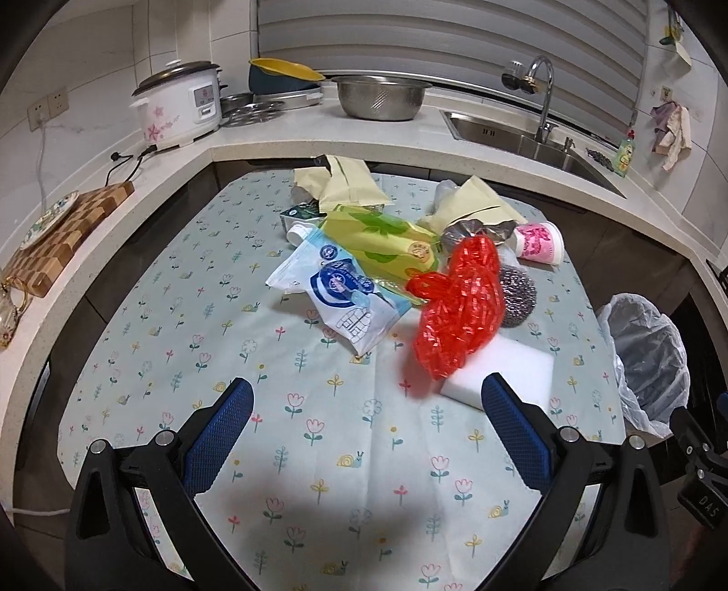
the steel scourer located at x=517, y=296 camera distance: 10.9 in
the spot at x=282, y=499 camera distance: 6.7 in
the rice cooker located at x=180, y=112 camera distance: 18.3 in
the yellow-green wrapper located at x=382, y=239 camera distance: 10.6 in
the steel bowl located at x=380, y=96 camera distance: 21.9 in
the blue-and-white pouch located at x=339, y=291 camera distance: 10.2 in
